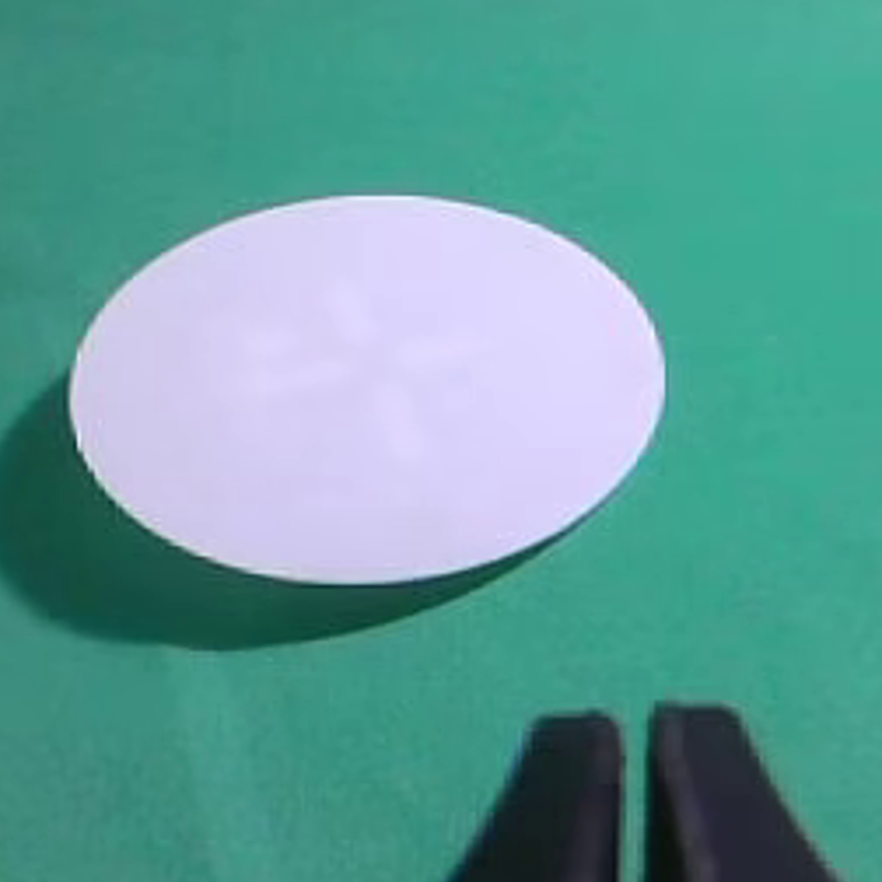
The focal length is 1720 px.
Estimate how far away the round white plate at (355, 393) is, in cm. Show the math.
True span: about 11.8 cm
Opposite edges: (71, 390), (663, 390)
Apparent span = 663 - 71 = 592 px
Distance from the camera = focal length * true span / apparent span = 1720 * 11.8 / 592 = 34.3 cm
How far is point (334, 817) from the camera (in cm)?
27.7
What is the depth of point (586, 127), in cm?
43.3
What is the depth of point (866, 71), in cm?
44.0
